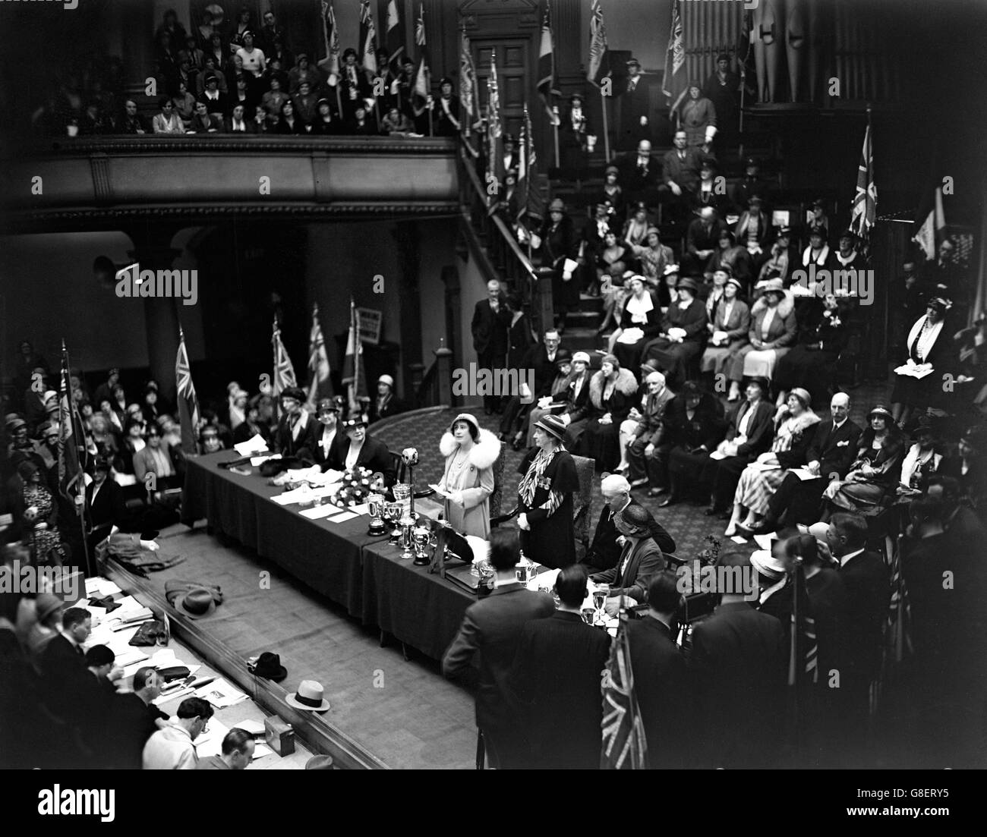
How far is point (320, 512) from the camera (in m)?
9.082
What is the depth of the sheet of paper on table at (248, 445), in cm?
1096.1
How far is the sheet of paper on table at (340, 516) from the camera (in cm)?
887.5
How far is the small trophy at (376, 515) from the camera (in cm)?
854.7
